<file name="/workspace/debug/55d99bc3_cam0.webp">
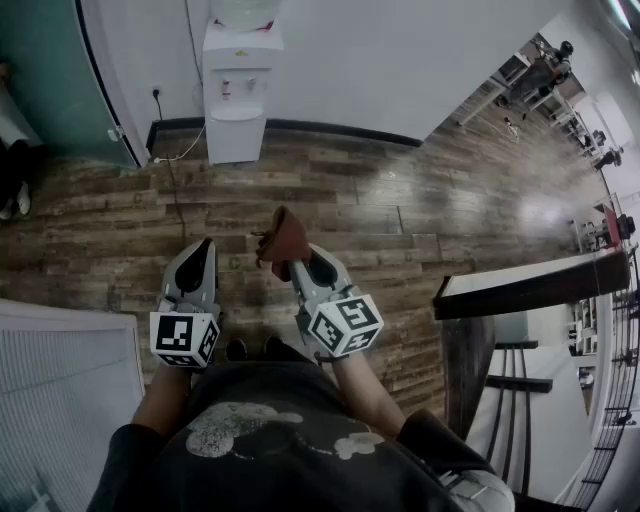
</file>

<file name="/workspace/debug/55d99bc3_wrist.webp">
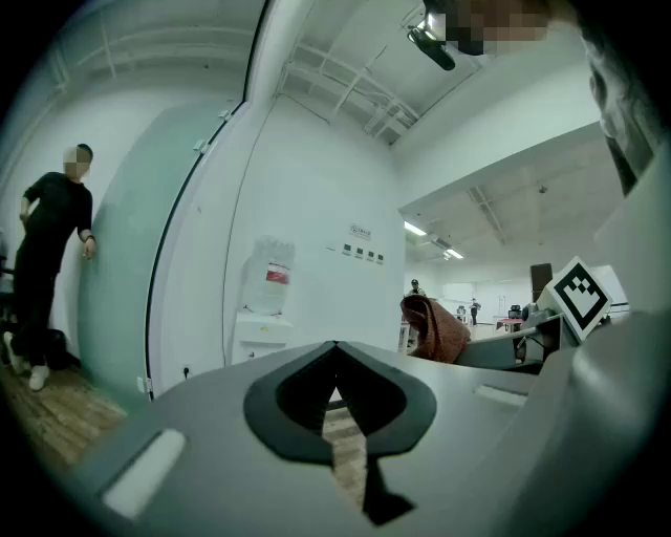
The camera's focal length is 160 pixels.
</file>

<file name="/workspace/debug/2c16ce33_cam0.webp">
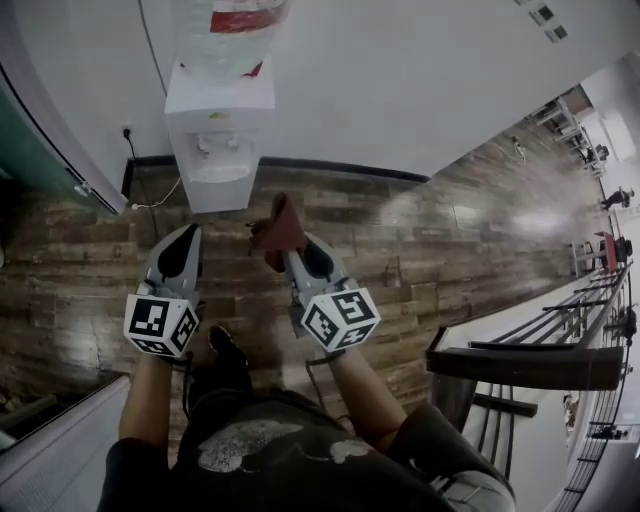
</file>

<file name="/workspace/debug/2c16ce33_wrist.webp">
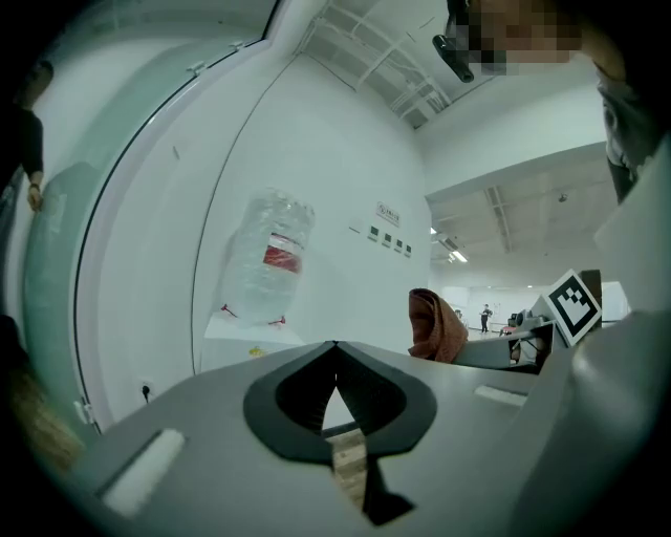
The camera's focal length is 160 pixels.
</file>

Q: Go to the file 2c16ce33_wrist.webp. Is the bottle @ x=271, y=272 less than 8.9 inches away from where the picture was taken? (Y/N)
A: N
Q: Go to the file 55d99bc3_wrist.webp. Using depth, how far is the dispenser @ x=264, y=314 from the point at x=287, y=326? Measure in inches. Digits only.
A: 5.8
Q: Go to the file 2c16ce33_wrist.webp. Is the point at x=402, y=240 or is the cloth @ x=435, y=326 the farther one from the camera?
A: point at x=402, y=240
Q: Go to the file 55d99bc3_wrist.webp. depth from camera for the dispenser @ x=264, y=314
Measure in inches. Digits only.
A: 31.7
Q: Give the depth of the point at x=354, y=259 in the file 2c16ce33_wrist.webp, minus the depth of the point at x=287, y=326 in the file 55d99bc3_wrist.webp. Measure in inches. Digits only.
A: 5.3
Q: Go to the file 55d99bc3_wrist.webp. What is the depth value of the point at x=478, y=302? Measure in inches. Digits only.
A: 199.0
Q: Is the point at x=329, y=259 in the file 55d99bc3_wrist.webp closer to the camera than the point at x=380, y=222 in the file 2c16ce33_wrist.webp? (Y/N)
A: N
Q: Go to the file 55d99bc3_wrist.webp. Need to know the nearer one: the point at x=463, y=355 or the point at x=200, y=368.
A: point at x=463, y=355
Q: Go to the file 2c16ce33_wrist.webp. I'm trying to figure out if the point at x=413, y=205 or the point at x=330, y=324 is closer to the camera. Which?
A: point at x=330, y=324
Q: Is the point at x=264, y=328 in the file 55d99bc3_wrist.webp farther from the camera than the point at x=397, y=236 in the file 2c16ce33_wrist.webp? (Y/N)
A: N
